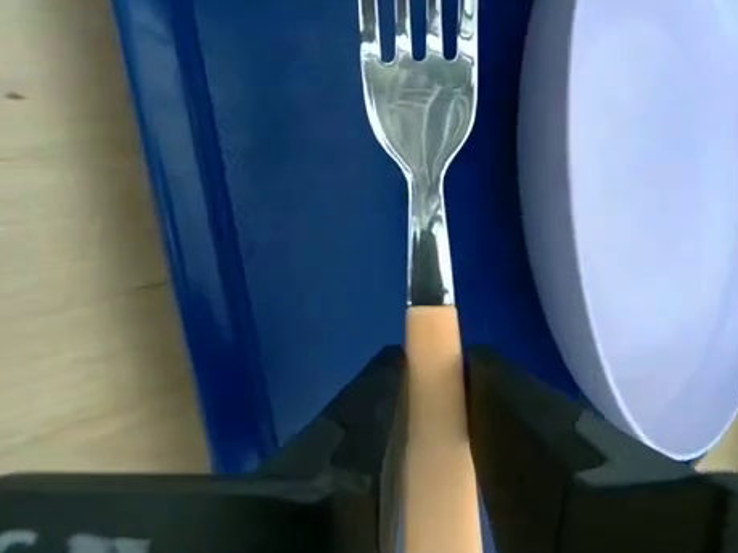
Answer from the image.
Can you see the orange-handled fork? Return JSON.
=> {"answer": true}
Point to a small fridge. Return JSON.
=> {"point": null}
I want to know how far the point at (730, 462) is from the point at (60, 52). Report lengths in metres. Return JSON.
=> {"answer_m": 0.47}
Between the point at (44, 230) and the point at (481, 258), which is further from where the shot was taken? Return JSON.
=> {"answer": "point at (481, 258)"}
